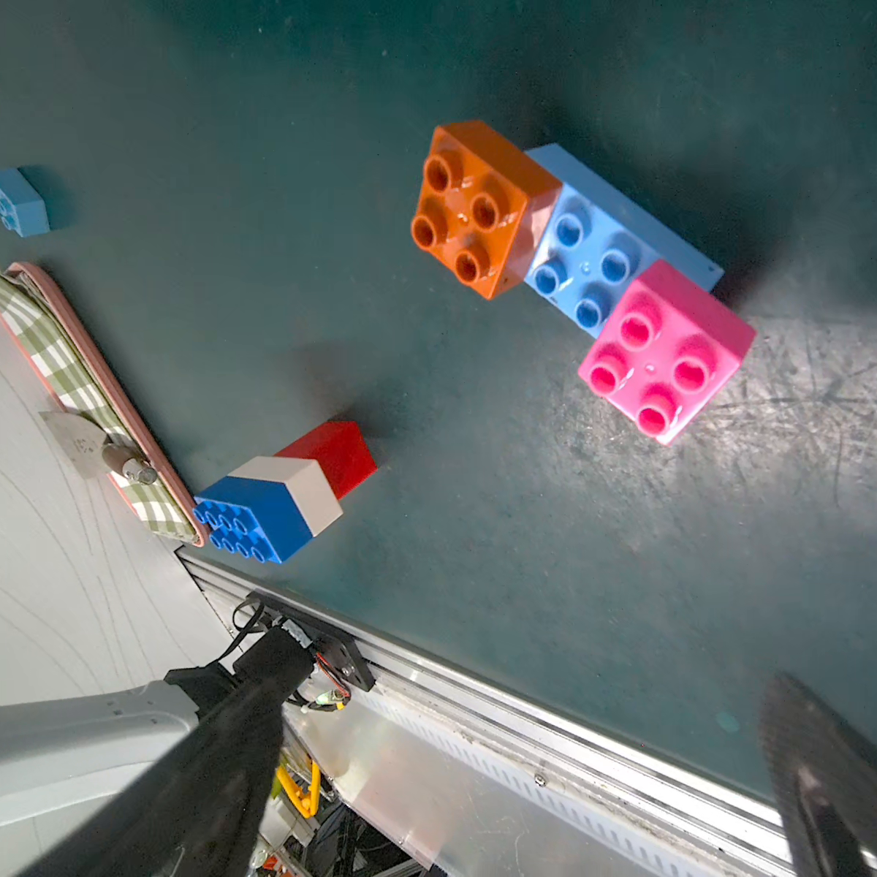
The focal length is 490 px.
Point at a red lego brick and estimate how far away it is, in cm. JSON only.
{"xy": [334, 443], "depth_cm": 27.8}
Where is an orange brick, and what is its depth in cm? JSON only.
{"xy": [490, 193], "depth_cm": 12.8}
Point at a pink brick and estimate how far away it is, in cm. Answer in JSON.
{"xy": [670, 348], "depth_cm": 12.3}
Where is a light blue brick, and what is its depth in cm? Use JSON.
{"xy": [602, 242], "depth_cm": 14.0}
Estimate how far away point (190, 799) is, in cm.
7.3
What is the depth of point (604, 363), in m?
0.13
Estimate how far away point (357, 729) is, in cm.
59.0
